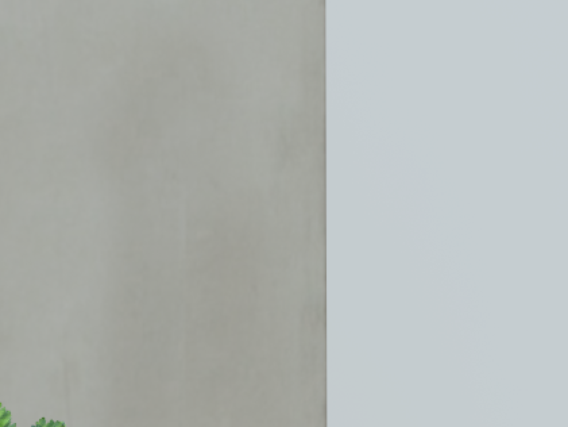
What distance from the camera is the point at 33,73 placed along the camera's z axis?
4.27 feet

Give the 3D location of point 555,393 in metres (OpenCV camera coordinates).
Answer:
(0.42, 0.28, 1.94)

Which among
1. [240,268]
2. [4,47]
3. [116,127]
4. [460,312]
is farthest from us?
[460,312]

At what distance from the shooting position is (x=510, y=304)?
187 cm

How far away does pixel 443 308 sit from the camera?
1794 millimetres

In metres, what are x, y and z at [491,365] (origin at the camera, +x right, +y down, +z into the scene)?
(0.31, 0.23, 1.86)

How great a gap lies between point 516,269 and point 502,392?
7.4 inches

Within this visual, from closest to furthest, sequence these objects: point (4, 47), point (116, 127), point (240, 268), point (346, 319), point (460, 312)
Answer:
point (4, 47), point (116, 127), point (240, 268), point (346, 319), point (460, 312)

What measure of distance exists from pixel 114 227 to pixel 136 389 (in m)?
0.19

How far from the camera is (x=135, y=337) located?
1397 millimetres

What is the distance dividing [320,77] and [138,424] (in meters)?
0.49

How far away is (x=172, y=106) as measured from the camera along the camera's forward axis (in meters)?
1.41

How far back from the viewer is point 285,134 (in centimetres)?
150

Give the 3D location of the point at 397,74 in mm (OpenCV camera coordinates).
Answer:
(163, -201, 1722)

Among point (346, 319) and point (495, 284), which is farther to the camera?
point (495, 284)

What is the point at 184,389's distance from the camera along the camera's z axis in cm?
144

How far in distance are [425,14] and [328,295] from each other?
438 millimetres

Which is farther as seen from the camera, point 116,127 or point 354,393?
point 354,393

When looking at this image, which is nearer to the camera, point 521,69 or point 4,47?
point 4,47

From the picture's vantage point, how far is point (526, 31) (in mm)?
1868

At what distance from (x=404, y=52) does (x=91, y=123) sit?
0.56 metres

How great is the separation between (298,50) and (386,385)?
522 mm

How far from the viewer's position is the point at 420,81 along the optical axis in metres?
1.75
